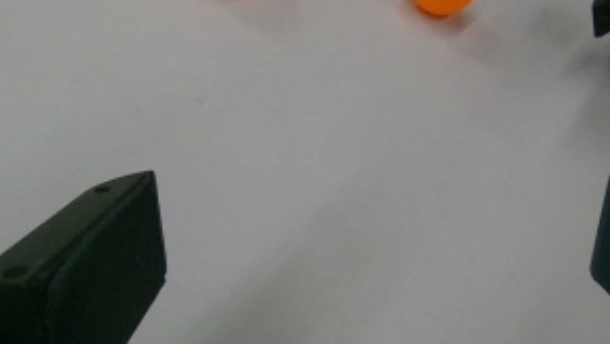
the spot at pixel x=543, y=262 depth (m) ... 0.184
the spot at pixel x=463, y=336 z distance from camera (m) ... 0.160
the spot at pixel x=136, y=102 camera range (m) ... 0.193
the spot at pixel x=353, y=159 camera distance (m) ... 0.197
